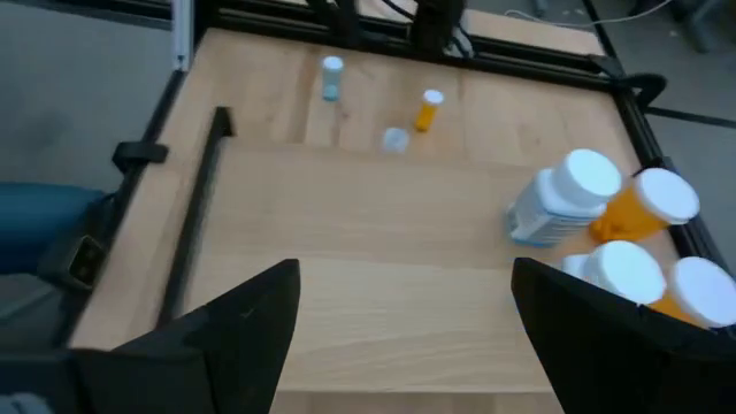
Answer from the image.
Prompt: How far is the blue-grey bottle at (331, 78) from where the picture was taken? (in cm) Roughly is fine. Just the number.
Response: 52

Prompt: If you measured from the camera, would point (527, 214) or point (211, 381) be closer?
Response: point (211, 381)

Prompt: From where this photo was taken, how far away is point (446, 212)? (in cm) Roughly is fine. Just the number.
Response: 31

Prompt: Length of the straight line joining the blue-grey bottle at (331, 78) and point (211, 381)? (in cm) Roughly is fine. Just the number.
Response: 51

Prompt: From this vantage point, how far off is point (366, 265)? (in cm) Roughly is fine. Just the number.
Response: 27

